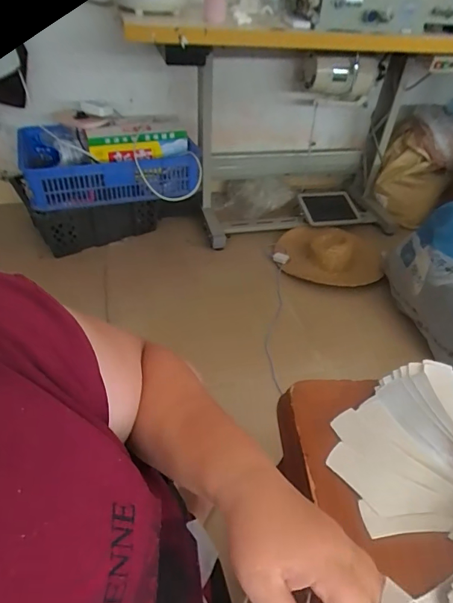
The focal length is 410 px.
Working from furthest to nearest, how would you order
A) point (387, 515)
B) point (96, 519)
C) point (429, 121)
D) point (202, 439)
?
1. point (429, 121)
2. point (387, 515)
3. point (202, 439)
4. point (96, 519)

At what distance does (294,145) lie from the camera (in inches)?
70.66

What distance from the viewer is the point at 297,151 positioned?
1.810m

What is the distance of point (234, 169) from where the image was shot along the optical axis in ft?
5.944

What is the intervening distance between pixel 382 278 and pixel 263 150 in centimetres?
79.4

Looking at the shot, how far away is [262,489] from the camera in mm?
292

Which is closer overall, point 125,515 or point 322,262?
point 125,515

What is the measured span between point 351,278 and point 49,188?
104.5 centimetres

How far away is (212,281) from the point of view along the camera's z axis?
1532mm

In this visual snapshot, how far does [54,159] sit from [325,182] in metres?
1.181

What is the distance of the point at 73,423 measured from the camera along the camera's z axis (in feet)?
0.843

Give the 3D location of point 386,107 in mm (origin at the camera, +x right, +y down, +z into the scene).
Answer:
(657, -798, 1676)

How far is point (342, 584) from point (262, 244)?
1.420 metres

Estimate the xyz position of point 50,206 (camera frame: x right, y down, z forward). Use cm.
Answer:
(-55.3, -30.0, 128.5)

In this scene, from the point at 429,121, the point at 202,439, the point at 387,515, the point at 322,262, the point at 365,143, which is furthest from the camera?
the point at 365,143

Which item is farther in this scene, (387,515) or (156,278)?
(156,278)

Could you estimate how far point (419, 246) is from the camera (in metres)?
1.237

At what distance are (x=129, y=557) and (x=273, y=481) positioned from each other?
110mm

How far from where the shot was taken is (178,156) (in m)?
1.397

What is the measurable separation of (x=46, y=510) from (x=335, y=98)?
1803mm

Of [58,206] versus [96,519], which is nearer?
[96,519]

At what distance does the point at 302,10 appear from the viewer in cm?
117.7

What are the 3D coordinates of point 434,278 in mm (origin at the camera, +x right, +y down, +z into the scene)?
(574, -64, 1128)
